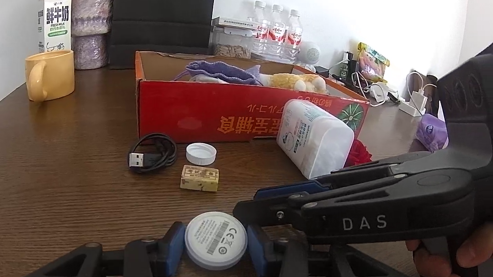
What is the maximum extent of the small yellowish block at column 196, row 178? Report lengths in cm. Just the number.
3.1

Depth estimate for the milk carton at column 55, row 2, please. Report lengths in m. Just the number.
0.410

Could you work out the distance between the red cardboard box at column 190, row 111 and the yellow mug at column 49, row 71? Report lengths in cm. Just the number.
28.1

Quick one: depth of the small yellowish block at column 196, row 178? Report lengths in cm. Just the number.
21.3

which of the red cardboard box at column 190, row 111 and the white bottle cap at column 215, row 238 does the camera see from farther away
red cardboard box

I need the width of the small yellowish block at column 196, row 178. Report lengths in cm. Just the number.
2.1

